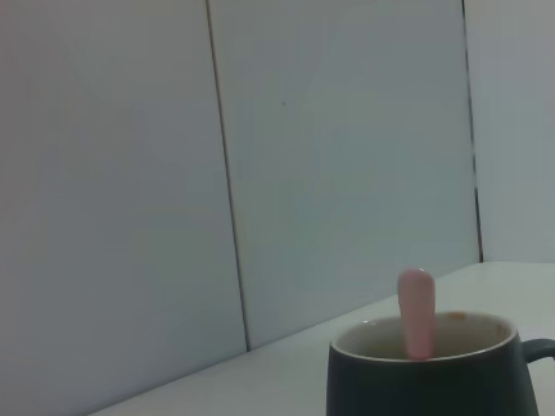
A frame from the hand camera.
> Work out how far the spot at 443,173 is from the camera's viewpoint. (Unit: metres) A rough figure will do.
0.87 metres.
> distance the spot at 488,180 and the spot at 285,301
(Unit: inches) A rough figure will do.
13 inches.
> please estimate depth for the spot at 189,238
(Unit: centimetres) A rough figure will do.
61 centimetres.
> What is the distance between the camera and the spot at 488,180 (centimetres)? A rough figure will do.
90 centimetres.
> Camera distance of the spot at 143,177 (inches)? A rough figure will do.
23 inches.
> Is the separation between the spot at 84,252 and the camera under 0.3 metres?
No.
